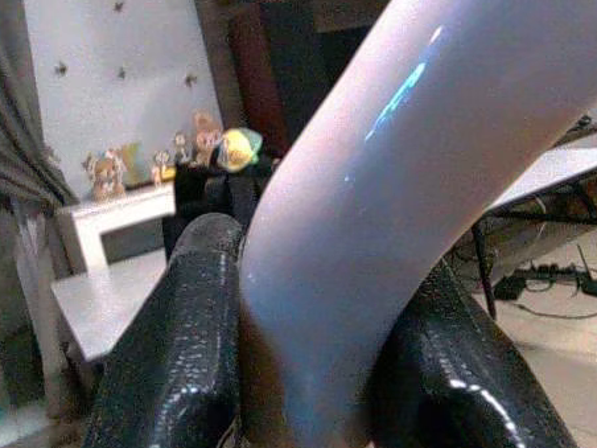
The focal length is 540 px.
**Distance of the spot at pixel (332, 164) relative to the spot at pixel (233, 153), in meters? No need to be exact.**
It's about 0.85 meters.

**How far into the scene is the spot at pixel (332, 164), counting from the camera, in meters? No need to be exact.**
Around 0.06 meters.

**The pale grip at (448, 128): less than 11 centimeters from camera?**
Yes

